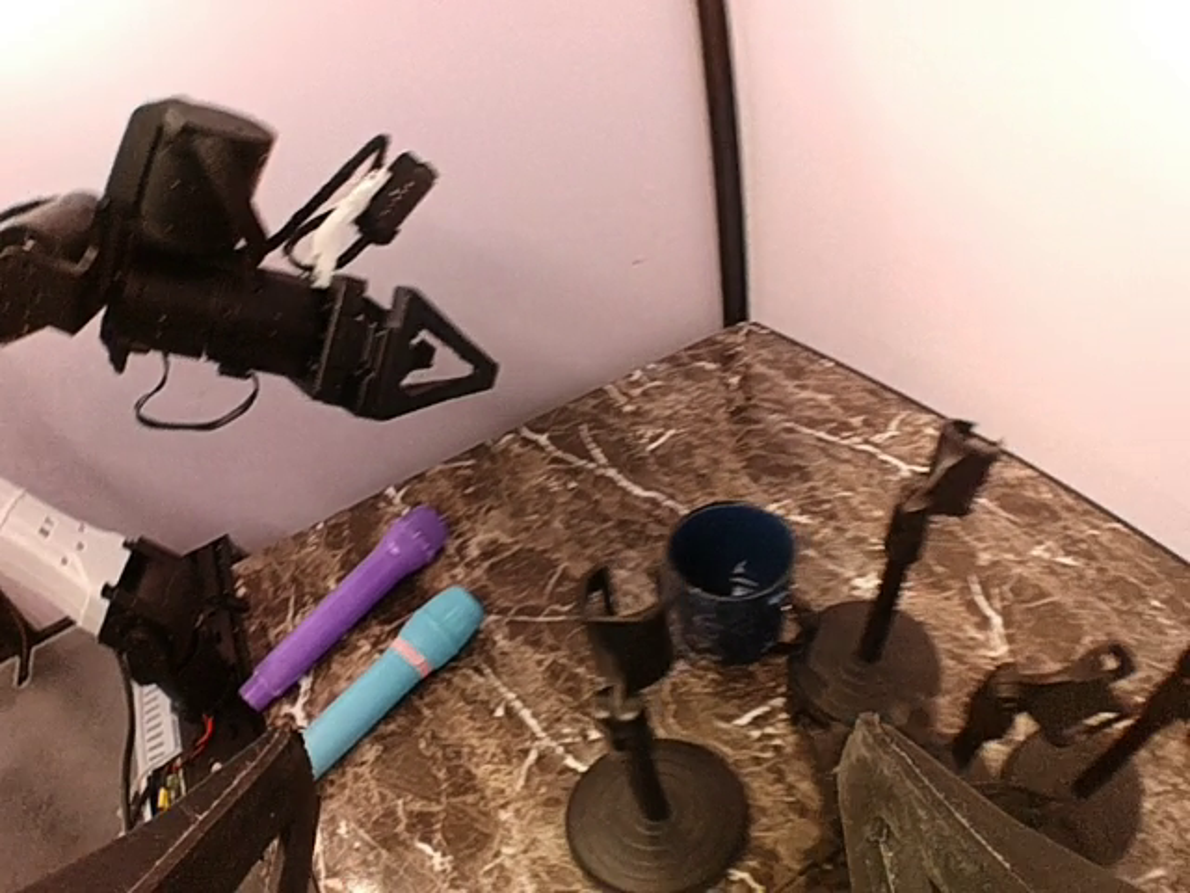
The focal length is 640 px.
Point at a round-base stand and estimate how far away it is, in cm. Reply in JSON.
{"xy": [629, 854], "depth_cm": 32.7}
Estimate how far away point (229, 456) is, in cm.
60.2
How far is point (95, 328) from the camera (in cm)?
47.5
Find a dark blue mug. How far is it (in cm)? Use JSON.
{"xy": [729, 557], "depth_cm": 46.0}
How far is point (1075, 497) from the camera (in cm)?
48.2
